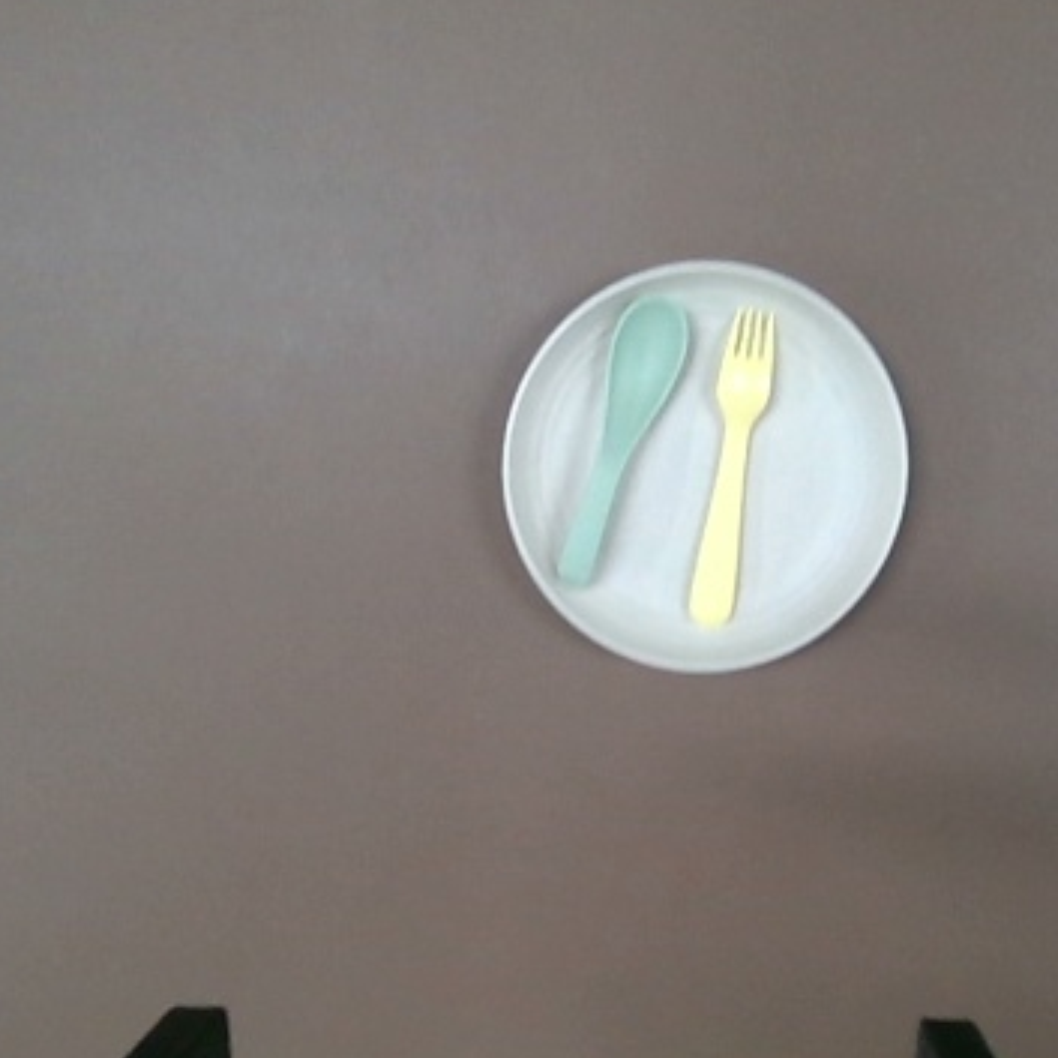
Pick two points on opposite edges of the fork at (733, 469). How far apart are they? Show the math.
Actual span ≈ 15.9 cm
Edges: (713, 625), (754, 310)
Span in the image = √((754 − 713)² + (625 − 310)²) = 318 px
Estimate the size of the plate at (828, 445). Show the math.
Actual span ≈ 20.6 cm
Edges: (705, 262), (705, 672)
Span in the image = 672 − 262 = 410 px
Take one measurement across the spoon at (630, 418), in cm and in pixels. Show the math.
Actual span ≈ 14.3 cm
Edges: (592, 576), (661, 297)
Span in the image = √((661 − 592)² + (576 − 297)²) = 287 px
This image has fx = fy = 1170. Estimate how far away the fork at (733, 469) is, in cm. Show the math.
Depth = focal length × actual span ÷ span in the image = 1170 × 15.9 ÷ 318 = 58.5 cm
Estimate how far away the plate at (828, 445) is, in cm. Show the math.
Depth = focal length × actual span ÷ span in the image = 1170 × 20.6 ÷ 410 = 58.8 cm
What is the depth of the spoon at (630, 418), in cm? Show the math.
Depth = focal length × actual span ÷ span in the image = 1170 × 14.3 ÷ 287 = 58.3 cm
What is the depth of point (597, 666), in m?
0.616
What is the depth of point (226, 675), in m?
0.621
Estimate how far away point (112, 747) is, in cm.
62.9
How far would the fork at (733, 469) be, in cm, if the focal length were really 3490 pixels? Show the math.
Depth = focal length × actual span ÷ span in the image = 3490 × 15.9 ÷ 318 = 174.5 cm
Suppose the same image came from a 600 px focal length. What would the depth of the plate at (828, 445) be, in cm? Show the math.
Depth = focal length × actual span ÷ span in the image = 600 × 20.6 ÷ 410 = 30.1 cm
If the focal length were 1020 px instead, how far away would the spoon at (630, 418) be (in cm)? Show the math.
Depth = focal length × actual span ÷ span in the image = 1020 × 14.3 ÷ 287 = 50.8 cm
